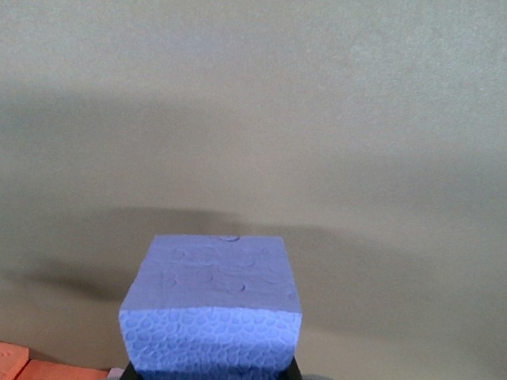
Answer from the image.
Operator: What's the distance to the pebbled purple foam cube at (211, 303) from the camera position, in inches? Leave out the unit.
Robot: 4.6
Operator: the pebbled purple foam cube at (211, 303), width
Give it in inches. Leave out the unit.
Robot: 2.3
